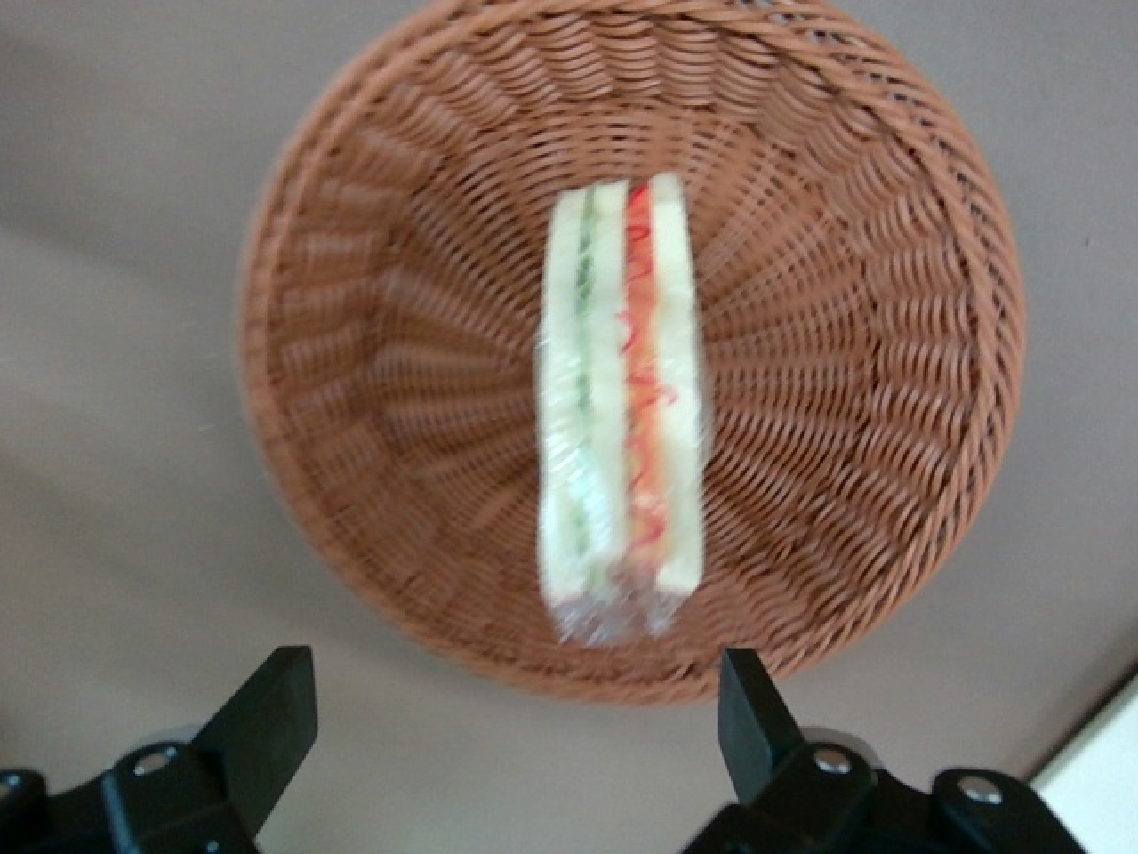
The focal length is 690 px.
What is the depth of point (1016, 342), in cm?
23.4
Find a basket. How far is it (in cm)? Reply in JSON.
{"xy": [393, 356], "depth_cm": 30.9}
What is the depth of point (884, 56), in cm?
20.5
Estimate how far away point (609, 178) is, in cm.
26.9
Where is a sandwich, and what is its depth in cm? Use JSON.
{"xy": [619, 410], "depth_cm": 21.6}
